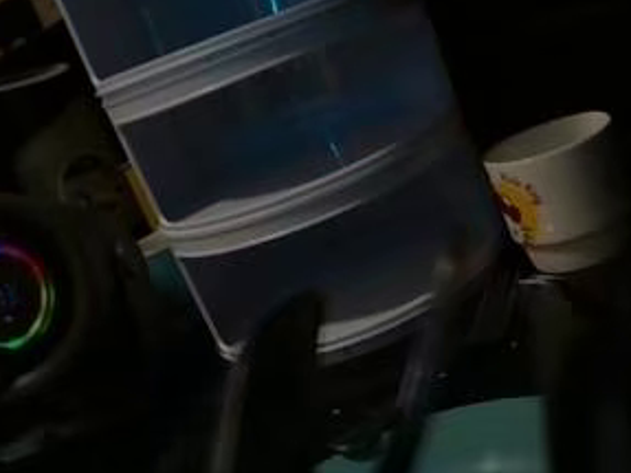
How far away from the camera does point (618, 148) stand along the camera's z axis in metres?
0.543

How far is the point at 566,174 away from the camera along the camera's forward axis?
0.534 m

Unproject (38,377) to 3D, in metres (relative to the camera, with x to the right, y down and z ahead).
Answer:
(-0.185, 0.093, 0.611)

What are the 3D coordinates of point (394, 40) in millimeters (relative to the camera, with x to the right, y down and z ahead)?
(53, -132, 588)

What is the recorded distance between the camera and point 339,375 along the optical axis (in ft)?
1.863

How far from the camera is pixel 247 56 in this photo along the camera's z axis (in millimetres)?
535

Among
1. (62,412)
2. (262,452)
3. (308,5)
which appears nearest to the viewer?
(262,452)

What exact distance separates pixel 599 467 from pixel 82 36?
1.845 feet

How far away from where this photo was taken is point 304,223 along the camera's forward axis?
0.555m

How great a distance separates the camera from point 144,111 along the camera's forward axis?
572 millimetres

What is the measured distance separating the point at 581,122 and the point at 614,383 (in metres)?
0.531

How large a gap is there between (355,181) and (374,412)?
14.1 cm

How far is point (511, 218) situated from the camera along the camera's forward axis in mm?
570

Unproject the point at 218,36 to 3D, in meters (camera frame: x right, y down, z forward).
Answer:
(-0.059, -0.123, 0.539)

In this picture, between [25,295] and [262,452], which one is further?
[25,295]

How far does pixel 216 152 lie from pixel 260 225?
0.078 m

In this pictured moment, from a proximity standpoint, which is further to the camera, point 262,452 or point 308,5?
point 308,5

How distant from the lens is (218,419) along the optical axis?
3.16 inches

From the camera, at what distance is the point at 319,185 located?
0.552 m

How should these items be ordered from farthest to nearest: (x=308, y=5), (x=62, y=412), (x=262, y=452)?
(x=62, y=412)
(x=308, y=5)
(x=262, y=452)

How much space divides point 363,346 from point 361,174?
11.1 cm

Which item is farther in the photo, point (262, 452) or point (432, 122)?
point (432, 122)

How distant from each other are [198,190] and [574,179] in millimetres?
254
